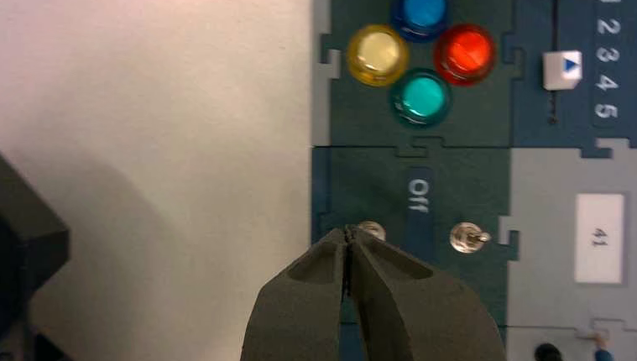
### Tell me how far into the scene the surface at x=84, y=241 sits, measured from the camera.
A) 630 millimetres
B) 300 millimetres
B) 300 millimetres

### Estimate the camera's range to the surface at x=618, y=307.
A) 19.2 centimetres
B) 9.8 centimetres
A) 19.2 centimetres

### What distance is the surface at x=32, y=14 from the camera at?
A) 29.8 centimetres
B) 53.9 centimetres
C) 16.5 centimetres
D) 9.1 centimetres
A) 29.8 centimetres

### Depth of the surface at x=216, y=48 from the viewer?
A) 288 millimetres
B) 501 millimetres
A) 288 millimetres

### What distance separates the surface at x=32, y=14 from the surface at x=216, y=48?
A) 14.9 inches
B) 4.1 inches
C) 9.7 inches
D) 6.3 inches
D) 6.3 inches

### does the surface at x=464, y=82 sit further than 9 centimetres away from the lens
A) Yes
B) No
A) Yes

